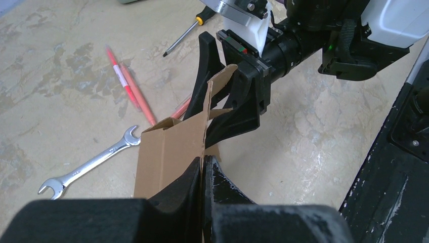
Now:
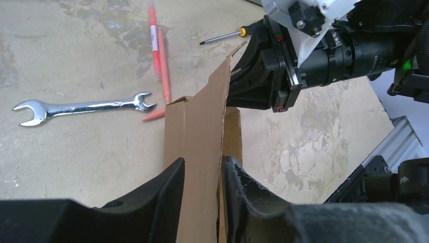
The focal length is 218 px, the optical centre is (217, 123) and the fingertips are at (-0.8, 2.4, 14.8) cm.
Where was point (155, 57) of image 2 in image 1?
[128, 92]
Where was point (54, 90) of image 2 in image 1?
[61, 163]
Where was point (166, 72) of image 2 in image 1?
[143, 99]
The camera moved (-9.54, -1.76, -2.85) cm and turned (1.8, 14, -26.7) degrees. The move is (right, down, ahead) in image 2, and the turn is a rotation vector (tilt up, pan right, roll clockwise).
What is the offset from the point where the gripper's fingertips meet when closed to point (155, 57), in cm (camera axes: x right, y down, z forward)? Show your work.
In image 1: (128, 92)
Lens distortion: small
Without the rotation = (128, 92) rotated by (-1.8, -14, 26.7) degrees = (87, 41)
Shift in x = 87 - 155 = -68 px
Pixels from centre = 87 - 217 = -130 px
Depth = (focal length * move right - pixels from centre * move ahead) / shift = (218 * (-9.54) - (-130) * (-2.85)) / (-68) = (-2079.72 - 370.5) / (-68) = -2450.22 / (-68) = 36.0 cm
Right of the camera: about -10.4 cm
Down from the camera: about -10.9 cm
Offset = (right, down, depth) - fingertips = (-10.4, -10.9, 36.0) - (-0.8, 2.4, 14.8) = (-9.6, -13.3, 21.2) cm
Would closing now pinch that exact spot? no
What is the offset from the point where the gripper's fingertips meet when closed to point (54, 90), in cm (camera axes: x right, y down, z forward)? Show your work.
In image 1: (61, 163)
Lens distortion: small
Without the rotation = (61, 163) rotated by (-1.8, -14, 26.7) degrees = (-41, 73)
Shift in x = -41 - 54 = -95 px
Pixels from centre = -41 - 217 = -258 px
Depth = (focal length * move right - pixels from centre * move ahead) / shift = (218 * (-9.54) - (-258) * (-2.85)) / (-95) = (-2079.72 - 735.3) / (-95) = -2815.02 / (-95) = 29.6 cm
Right of the camera: about -22.5 cm
Down from the camera: about -4.6 cm
Offset = (right, down, depth) - fingertips = (-22.5, -4.6, 29.6) - (-0.8, 2.4, 14.8) = (-21.7, -7.0, 14.8) cm
Would closing now pinch that exact spot? no
